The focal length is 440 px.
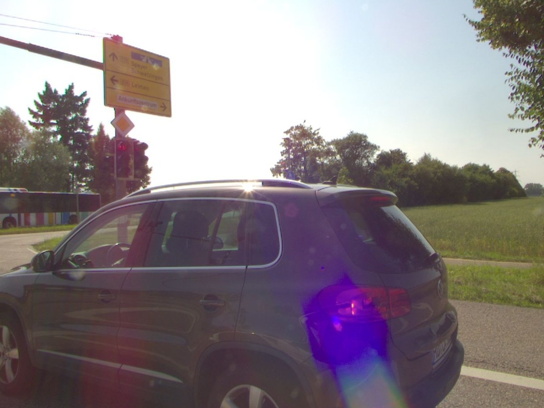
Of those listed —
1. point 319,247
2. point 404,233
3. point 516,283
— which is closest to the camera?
point 319,247

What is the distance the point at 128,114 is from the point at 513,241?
1324cm

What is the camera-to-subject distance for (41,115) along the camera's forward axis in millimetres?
62910

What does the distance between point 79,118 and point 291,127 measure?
3061cm

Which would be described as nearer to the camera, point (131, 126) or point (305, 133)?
point (131, 126)

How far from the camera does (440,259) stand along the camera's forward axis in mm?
2660

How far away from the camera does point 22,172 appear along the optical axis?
4833 centimetres

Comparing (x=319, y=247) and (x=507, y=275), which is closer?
(x=319, y=247)

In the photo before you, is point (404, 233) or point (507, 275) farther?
point (507, 275)

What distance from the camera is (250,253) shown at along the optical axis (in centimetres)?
250

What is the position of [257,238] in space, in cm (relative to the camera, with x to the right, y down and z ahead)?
(-8, 19, 254)

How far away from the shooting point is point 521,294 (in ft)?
24.1

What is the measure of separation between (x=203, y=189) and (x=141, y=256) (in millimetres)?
587

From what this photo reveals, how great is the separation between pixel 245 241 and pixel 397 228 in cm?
95

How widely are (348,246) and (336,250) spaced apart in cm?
9

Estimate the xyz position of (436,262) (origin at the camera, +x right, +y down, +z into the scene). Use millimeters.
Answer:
(1016, 348, 2644)

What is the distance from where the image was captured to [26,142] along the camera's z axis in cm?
4693

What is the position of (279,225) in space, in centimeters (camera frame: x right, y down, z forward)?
(4, 12, 245)

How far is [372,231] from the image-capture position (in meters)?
2.43

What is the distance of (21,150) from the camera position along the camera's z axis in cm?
4811

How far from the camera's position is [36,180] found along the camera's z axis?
4904 cm

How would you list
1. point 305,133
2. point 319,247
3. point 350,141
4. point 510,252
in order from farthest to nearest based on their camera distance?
point 305,133, point 350,141, point 510,252, point 319,247

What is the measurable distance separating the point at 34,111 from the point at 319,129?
41188mm
